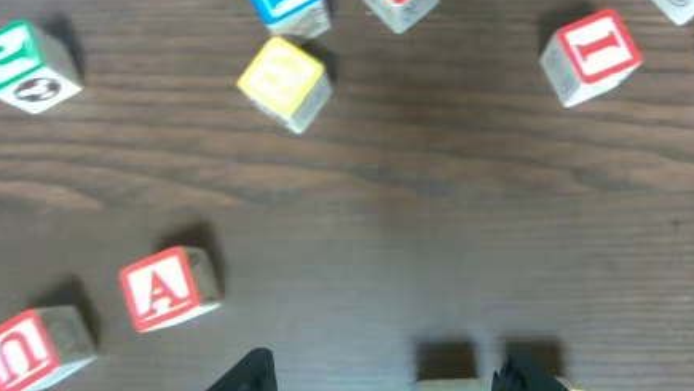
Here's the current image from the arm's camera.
[INFO] width of the yellow cube @ (284, 82) in scene (meters): 0.039
